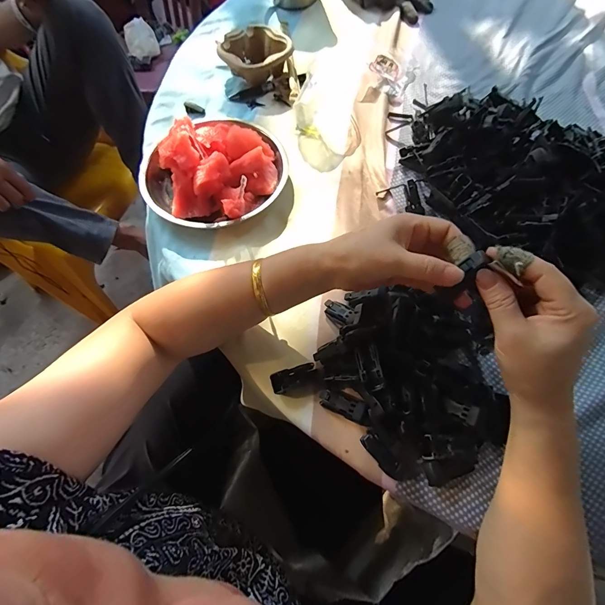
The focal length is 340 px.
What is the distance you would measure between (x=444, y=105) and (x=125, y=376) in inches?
20.21

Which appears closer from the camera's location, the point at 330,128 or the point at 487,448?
the point at 487,448

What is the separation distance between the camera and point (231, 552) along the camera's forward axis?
0.306 m

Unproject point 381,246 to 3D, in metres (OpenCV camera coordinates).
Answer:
(0.062, -0.044, 0.268)

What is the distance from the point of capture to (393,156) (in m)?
0.485

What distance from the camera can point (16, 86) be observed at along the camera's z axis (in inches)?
34.99

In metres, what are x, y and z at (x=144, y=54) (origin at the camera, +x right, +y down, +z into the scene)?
(-0.611, -0.959, 1.319)

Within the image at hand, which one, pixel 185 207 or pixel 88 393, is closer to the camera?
pixel 88 393

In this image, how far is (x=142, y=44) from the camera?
1327 millimetres

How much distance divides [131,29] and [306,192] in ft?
4.736

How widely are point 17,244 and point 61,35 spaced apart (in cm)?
50.5

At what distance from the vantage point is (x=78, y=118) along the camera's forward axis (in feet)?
3.006

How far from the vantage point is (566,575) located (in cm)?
24.1

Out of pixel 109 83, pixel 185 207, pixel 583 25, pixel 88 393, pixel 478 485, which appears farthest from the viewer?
pixel 109 83

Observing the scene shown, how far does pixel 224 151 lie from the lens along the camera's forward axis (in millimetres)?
448

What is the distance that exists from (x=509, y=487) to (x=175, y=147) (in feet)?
1.566

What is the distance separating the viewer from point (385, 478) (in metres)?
0.312

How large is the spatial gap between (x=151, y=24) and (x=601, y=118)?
5.214 ft

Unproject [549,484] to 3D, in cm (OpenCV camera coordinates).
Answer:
(17.9, 13.2, 24.6)

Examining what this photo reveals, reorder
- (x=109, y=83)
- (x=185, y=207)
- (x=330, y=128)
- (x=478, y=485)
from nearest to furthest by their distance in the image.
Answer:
(x=478, y=485), (x=185, y=207), (x=330, y=128), (x=109, y=83)

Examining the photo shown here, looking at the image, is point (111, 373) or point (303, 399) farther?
point (303, 399)

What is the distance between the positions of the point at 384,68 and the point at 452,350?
0.471 m

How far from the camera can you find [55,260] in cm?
95.0
